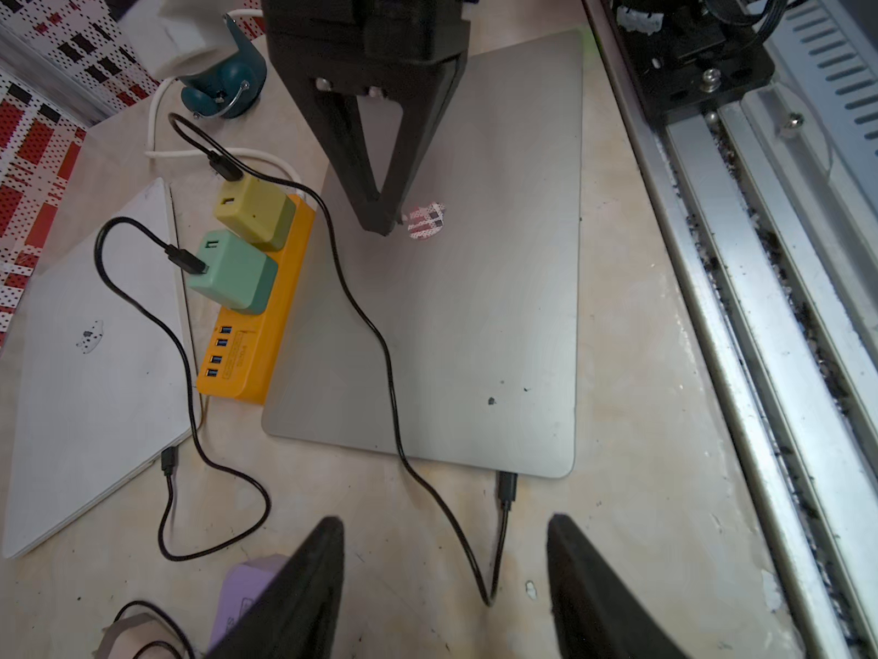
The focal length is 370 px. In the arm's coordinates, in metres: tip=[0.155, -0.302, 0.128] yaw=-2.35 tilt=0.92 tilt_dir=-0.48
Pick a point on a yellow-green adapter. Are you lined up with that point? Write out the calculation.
Yellow-green adapter: pixel (252, 213)
Going straight down, the gripper lands at: (521, 510)
Offset right in the picture ≈ -0.161 m
Offset up in the picture ≈ 0.178 m
Picture right, in the arm's axes = (cos(yaw), sin(yaw)) = (cos(-2.35), sin(-2.35)) = (-0.703, -0.711)
Picture up, in the arm's axes = (-sin(yaw), cos(yaw)) = (0.711, -0.703)
Move = offset right * picture right + offset up * picture up = -0.161 * (-0.703, -0.711) + 0.178 * (0.711, -0.703) = (0.240, -0.011) m
Goal = tip + move = (0.155, -0.302) + (0.240, -0.011) = (0.395, -0.313) m
Distance to move = sqrt(0.240^2 + (-0.011)^2) = 0.240 m
Lined up (within 0.02 m)? 0.240 >= 0.02, so no
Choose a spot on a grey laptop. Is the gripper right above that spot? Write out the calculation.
Grey laptop: pixel (480, 319)
Going straight down, the gripper lands at: (521, 510)
Offset right in the picture ≈ -0.014 m
Offset up in the picture ≈ 0.101 m
Picture right, in the arm's axes = (cos(yaw), sin(yaw)) = (cos(-2.35), sin(-2.35)) = (-0.703, -0.711)
Picture up, in the arm's axes = (-sin(yaw), cos(yaw)) = (0.711, -0.703)
Move = offset right * picture right + offset up * picture up = -0.014 * (-0.703, -0.711) + 0.101 * (0.711, -0.703) = (0.082, -0.061) m
Goal = tip + move = (0.155, -0.302) + (0.082, -0.061) = (0.237, -0.363) m
Distance to move = sqrt(0.082^2 + (-0.061)^2) = 0.102 m
Lined up (within 0.02 m)? 0.102 >= 0.02, so no
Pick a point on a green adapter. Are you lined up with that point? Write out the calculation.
Green adapter: pixel (232, 274)
Going straight down, the gripper lands at: (521, 510)
Offset right in the picture ≈ -0.169 m
Offset up in the picture ≈ 0.135 m
Picture right, in the arm's axes = (cos(yaw), sin(yaw)) = (cos(-2.35), sin(-2.35)) = (-0.703, -0.711)
Picture up, in the arm's axes = (-sin(yaw), cos(yaw)) = (0.711, -0.703)
Move = offset right * picture right + offset up * picture up = -0.169 * (-0.703, -0.711) + 0.135 * (0.711, -0.703) = (0.215, 0.025) m
Goal = tip + move = (0.155, -0.302) + (0.215, 0.025) = (0.370, -0.277) m
Distance to move = sqrt(0.215^2 + 0.025^2) = 0.216 m
Lined up (within 0.02 m)? 0.216 >= 0.02, so no
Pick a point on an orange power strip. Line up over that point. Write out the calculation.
Orange power strip: pixel (258, 352)
Going straight down, the gripper lands at: (521, 510)
Offset right in the picture ≈ -0.174 m
Offset up in the picture ≈ 0.095 m
Picture right, in the arm's axes = (cos(yaw), sin(yaw)) = (cos(-2.35), sin(-2.35)) = (-0.703, -0.711)
Picture up, in the arm's axes = (-sin(yaw), cos(yaw)) = (0.711, -0.703)
Move = offset right * picture right + offset up * picture up = -0.174 * (-0.703, -0.711) + 0.095 * (0.711, -0.703) = (0.190, 0.057) m
Goal = tip + move = (0.155, -0.302) + (0.190, 0.057) = (0.345, -0.245) m
Distance to move = sqrt(0.190^2 + 0.057^2) = 0.198 m
Lined up to begin with (within 0.02 m)? 0.198 >= 0.02, so no
